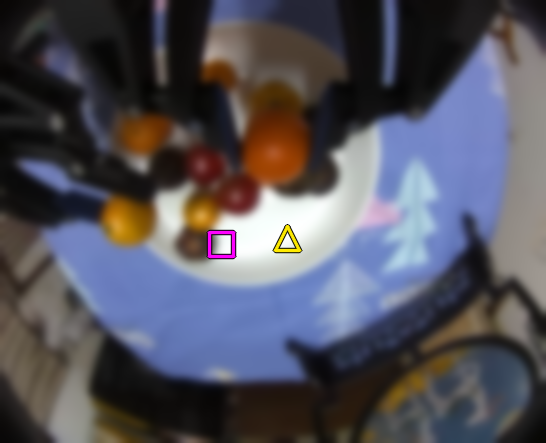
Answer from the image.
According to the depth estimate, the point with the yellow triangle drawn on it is 0.220 meters from the camera.
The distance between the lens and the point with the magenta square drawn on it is 0.224 meters.
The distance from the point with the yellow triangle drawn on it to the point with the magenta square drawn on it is 0.072 meters.
